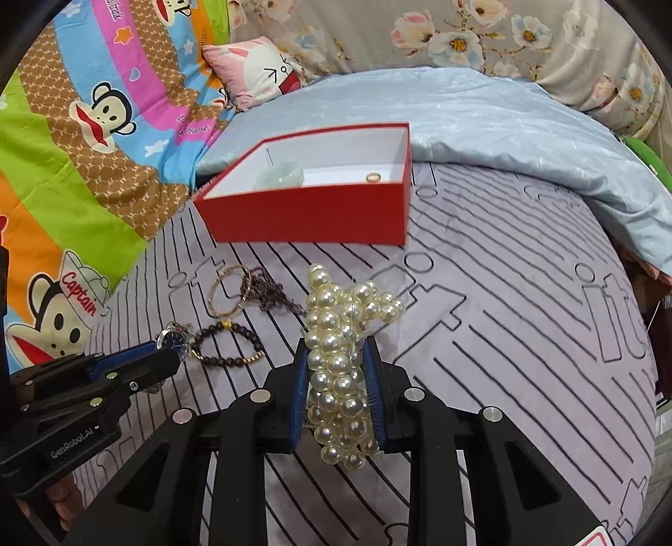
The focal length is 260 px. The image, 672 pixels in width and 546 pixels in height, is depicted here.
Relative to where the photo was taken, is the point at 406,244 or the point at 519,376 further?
the point at 406,244

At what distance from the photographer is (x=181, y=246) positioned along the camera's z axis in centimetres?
31.3

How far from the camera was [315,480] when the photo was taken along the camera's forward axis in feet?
0.41

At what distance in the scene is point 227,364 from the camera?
0.19 metres

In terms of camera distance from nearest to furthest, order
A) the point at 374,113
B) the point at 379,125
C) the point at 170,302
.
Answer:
the point at 170,302 < the point at 379,125 < the point at 374,113

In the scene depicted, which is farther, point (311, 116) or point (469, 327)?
point (311, 116)

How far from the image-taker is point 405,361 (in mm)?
166

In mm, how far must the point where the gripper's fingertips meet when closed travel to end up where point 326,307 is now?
33

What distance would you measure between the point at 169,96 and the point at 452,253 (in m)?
0.83

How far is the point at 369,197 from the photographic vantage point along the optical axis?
0.20 meters

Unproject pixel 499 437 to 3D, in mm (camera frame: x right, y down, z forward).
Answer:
(44, 42, 51)

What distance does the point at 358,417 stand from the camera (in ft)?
0.33

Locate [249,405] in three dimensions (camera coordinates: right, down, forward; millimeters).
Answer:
(-26, 37, 69)

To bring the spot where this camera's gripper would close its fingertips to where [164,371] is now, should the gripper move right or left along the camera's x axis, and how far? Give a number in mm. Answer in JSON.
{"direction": "left", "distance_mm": 104}

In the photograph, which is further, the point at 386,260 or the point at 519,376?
the point at 386,260

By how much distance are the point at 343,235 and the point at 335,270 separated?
36 millimetres

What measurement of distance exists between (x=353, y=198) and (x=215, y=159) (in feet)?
1.26

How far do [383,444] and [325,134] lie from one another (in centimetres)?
37.7

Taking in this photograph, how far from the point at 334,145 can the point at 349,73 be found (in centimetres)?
85.5

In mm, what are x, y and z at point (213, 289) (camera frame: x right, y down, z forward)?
(-127, 7, 248)

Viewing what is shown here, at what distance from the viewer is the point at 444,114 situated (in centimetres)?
39.0

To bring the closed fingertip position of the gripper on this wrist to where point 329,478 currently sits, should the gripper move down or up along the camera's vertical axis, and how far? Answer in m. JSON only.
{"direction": "down", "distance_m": 0.082}

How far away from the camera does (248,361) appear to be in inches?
7.38

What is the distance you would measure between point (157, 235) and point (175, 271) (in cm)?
13.8

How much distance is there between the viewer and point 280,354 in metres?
0.19

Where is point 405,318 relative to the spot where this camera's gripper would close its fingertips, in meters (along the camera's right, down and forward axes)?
(0.049, -0.010, 0.057)

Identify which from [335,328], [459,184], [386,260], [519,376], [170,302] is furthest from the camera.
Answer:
[459,184]
